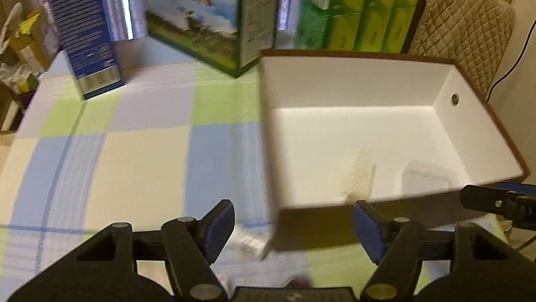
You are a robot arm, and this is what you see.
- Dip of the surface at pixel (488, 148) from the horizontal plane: 88°
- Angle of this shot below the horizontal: 52°
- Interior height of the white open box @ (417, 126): 11.3 centimeters
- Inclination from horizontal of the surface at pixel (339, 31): 88°
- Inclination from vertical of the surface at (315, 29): 1°
